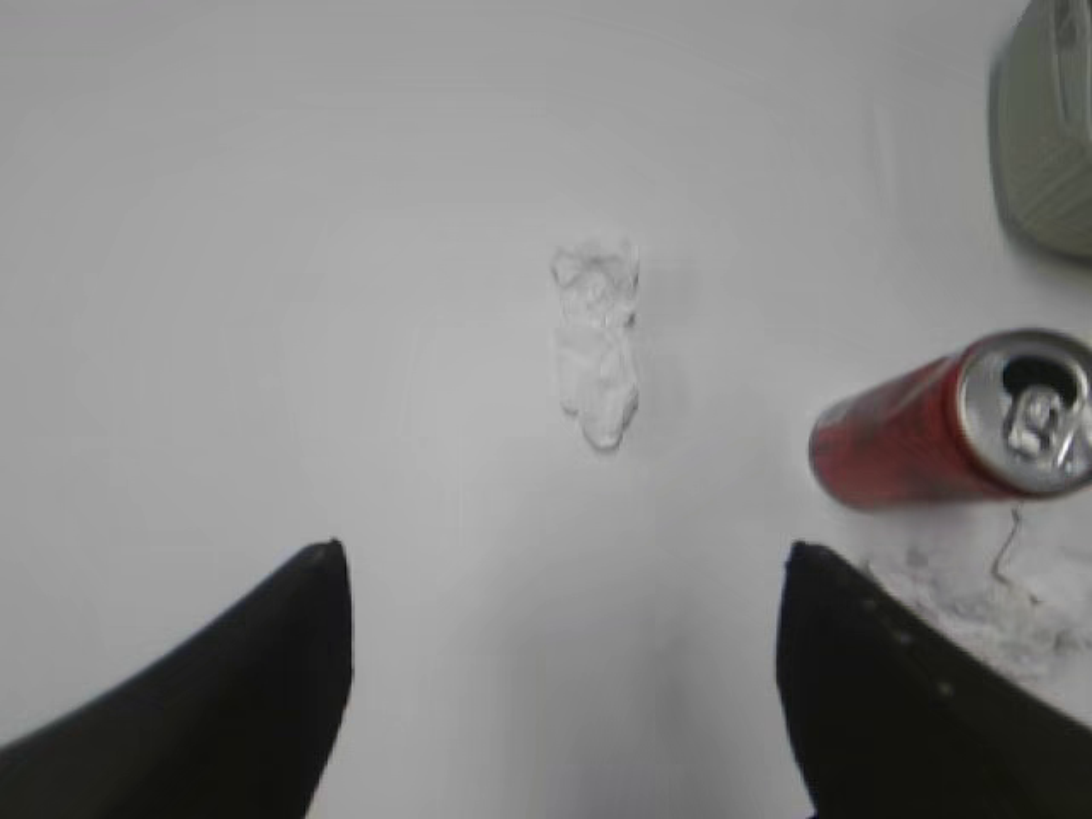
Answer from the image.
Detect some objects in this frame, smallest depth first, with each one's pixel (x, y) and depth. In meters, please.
- red soda can: [1005, 415], 0.260 m
- gray-green container: [1041, 108], 0.371 m

